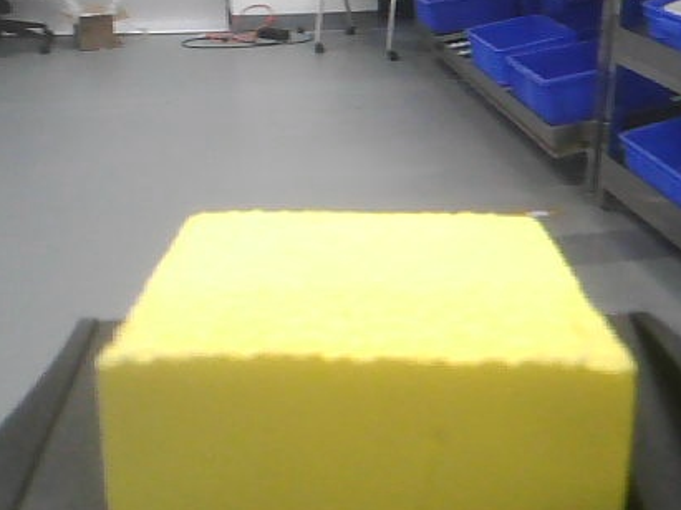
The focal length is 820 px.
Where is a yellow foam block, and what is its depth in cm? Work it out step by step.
Pixel: (365, 393)
Edges: (98, 391), (635, 391)
Span in pixels = 635 − 98 = 537 px
Physical span ≈ 4.8 cm
Distance from the camera = focal length × physical span ÷ span in pixels = 820 × 4.8 ÷ 537 = 7.3 cm
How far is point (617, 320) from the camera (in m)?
0.099
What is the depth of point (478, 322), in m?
0.078
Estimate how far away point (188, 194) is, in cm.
267.9
